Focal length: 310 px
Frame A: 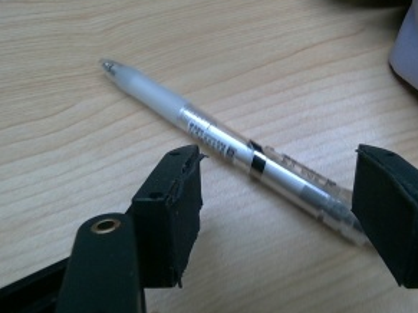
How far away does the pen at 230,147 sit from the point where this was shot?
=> 4.8 in
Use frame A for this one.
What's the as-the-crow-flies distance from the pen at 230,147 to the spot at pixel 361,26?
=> 4.5 in
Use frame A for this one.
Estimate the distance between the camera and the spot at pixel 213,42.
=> 6.5 in
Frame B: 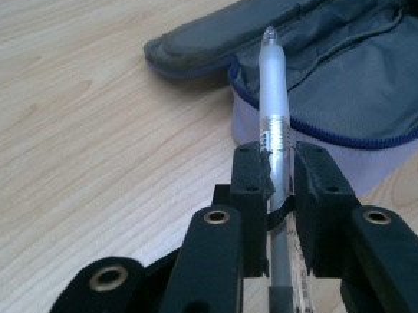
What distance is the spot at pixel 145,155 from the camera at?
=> 8.0 in
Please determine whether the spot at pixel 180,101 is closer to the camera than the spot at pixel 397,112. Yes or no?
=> No
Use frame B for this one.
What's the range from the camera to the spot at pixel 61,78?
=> 10.4 in
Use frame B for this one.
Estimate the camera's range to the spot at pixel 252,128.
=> 6.9 in
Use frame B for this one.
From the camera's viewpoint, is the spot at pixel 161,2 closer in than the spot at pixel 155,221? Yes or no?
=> No
